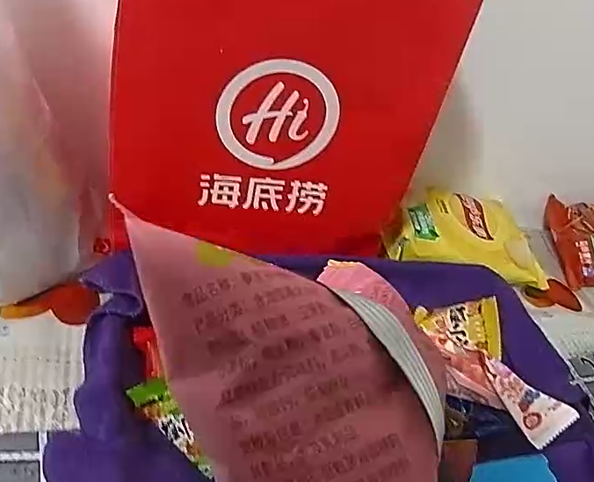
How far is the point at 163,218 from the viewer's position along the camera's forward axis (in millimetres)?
398

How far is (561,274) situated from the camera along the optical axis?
0.575 metres

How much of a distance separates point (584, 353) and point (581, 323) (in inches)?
2.16

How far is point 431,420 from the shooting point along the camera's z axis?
3.45 inches

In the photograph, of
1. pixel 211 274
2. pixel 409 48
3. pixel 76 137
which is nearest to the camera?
pixel 211 274

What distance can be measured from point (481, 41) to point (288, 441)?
1.593 feet

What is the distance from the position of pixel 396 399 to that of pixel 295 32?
11.33 inches

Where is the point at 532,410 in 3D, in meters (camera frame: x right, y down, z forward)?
(0.148, 0.104, 0.304)

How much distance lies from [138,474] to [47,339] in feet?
0.493

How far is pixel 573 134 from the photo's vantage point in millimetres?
566

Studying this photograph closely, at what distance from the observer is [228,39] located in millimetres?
320

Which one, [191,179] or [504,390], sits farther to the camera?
[191,179]

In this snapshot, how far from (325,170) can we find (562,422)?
24.0 cm

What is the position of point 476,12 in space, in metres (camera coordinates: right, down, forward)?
(0.115, -0.156, 0.324)

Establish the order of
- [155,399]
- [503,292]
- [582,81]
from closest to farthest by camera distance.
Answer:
[155,399]
[503,292]
[582,81]

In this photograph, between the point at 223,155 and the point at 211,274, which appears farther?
the point at 223,155

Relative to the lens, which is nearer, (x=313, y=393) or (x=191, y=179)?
(x=313, y=393)

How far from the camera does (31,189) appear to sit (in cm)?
33.5

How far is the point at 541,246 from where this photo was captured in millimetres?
613

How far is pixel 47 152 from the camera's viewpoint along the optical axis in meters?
0.353

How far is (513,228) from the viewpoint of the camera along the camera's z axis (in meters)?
0.548

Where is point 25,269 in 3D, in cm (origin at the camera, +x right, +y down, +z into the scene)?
(-20.0, 1.6, 36.3)

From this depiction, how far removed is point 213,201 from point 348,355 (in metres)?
0.324
